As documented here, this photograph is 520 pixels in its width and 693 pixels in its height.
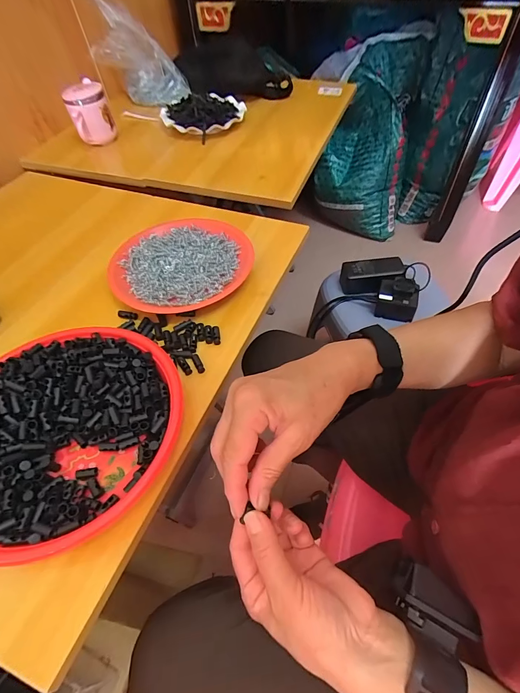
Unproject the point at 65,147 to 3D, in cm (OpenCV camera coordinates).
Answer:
(-42.9, -43.8, 81.7)

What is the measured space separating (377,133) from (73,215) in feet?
3.593

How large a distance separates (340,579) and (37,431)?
305 mm

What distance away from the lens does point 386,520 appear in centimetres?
42.8

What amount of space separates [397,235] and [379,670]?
1481 mm

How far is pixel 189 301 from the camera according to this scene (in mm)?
454

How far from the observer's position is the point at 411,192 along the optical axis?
1.353 m

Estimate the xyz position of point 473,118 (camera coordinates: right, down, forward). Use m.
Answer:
(0.639, -0.670, 1.009)

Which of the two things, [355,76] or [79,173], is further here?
[355,76]

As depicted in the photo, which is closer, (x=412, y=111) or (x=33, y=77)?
(x=33, y=77)

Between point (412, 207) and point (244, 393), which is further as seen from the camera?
point (412, 207)

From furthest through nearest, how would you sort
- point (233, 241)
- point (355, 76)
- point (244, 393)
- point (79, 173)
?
point (355, 76)
point (79, 173)
point (233, 241)
point (244, 393)

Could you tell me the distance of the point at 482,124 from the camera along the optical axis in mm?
995

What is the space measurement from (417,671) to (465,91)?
1414 millimetres

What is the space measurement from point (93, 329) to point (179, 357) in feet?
0.350

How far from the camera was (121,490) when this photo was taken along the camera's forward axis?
305mm

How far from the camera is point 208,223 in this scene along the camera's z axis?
0.532m

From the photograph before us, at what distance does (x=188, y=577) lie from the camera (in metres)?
0.674

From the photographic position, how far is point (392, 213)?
129.8 cm

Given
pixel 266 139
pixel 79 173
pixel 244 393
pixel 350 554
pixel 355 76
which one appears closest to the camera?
pixel 244 393

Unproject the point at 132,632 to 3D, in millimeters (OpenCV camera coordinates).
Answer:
(-182, 414, 457)

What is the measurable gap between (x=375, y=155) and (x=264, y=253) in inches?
38.42

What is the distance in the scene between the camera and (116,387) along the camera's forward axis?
35.3cm
